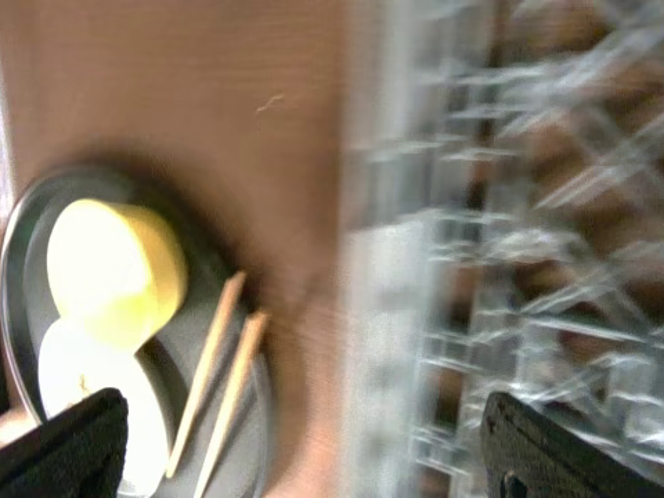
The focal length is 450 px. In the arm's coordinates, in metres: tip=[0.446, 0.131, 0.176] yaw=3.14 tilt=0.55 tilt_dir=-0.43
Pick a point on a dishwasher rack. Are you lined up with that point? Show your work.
Dishwasher rack: at (547, 179)
Spot straight below the gripper: (460, 255)
Error right in the image ≈ 0.038 m
Error up in the image ≈ 0.042 m
Image right, in the arm's axes = (cos(yaw), sin(yaw)) = (cos(3.14), sin(3.14)) = (-1.000, 0.002)
Image up, in the arm's axes = (-sin(yaw), cos(yaw)) = (-0.002, -1.000)
Move = error right × image right + error up × image up = 0.038 × (-1.000, 0.002) + 0.042 × (-0.002, -1.000) = (-0.038, -0.042) m
New position = tip + move = (0.446, 0.131) + (-0.038, -0.042) = (0.408, 0.089) m
Length of the move = √((-0.038)² + (-0.042)²) = 0.057 m
Lined up (within 0.02 m)? 0.057 ≥ 0.02, so no
